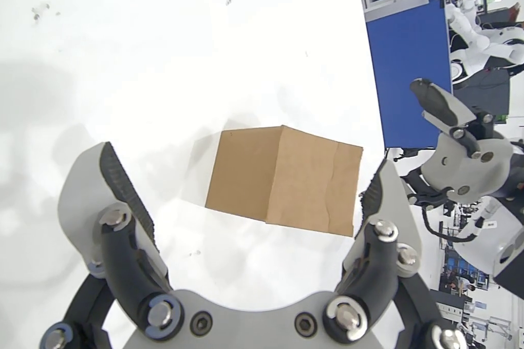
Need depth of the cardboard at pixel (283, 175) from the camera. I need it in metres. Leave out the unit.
0.201
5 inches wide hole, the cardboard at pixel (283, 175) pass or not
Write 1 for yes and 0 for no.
1
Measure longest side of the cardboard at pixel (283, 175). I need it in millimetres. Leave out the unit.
140
